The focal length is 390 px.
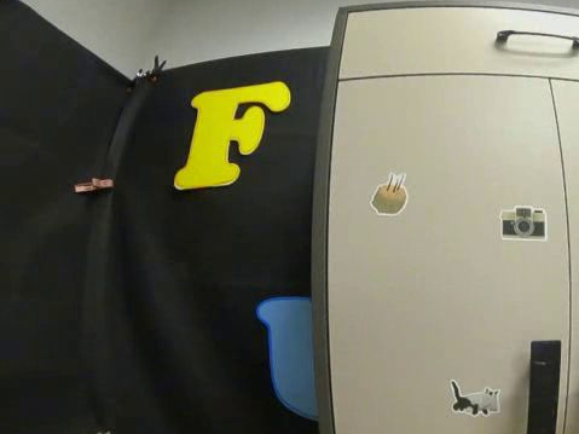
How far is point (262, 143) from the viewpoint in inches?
36.41

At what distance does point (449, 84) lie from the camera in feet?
1.339

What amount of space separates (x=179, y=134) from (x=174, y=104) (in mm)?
126

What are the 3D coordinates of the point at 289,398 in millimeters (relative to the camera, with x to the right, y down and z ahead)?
(-23, 438, 761)

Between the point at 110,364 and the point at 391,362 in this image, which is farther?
the point at 110,364

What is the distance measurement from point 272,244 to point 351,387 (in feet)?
1.660

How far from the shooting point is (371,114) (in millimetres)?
432

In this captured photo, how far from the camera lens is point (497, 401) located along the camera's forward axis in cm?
30.7

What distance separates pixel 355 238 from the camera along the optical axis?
40.2cm

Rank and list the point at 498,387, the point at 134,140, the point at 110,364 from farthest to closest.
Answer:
the point at 134,140 → the point at 110,364 → the point at 498,387

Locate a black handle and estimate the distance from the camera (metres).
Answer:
[540,40], 0.380 metres

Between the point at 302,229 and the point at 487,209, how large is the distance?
50.7 centimetres

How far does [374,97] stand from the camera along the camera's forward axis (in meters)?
0.437

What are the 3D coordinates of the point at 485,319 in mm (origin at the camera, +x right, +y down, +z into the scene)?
(191, 114, 332)

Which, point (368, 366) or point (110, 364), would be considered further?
point (110, 364)

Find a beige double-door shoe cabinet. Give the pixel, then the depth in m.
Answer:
(436,320), 0.351 m

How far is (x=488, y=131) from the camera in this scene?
37.7cm

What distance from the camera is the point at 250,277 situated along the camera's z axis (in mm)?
846
